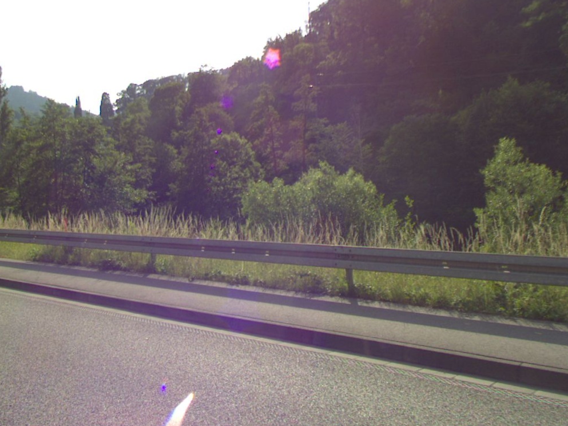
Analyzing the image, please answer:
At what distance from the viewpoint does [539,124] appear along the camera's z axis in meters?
61.3

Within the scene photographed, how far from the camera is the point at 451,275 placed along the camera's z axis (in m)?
7.56

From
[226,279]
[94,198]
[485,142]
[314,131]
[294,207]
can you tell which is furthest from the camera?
[314,131]

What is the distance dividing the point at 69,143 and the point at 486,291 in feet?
121

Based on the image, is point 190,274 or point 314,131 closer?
point 190,274

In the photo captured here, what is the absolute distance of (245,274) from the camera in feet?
29.3

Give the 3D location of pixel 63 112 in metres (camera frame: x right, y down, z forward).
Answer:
(-16.09, -7.13, 39.64)

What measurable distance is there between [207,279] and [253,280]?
29.9 inches

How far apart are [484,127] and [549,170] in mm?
42911

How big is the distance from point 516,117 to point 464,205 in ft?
32.6

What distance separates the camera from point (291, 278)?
28.3ft

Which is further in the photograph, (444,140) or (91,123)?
(444,140)

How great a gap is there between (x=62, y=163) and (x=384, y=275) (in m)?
36.2

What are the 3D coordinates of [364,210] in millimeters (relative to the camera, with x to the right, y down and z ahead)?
(3328, -122, 25370)

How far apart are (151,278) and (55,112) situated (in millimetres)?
33978

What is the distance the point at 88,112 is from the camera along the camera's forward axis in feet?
140

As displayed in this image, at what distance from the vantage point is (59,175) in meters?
38.0

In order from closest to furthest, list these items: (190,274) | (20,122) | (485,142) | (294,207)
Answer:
(190,274)
(294,207)
(20,122)
(485,142)

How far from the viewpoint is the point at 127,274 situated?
978 cm

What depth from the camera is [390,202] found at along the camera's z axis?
82.7ft

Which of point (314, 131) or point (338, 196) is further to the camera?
point (314, 131)

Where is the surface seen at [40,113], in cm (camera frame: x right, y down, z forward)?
(-1738, -690, 3864)

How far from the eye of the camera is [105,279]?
9434 millimetres
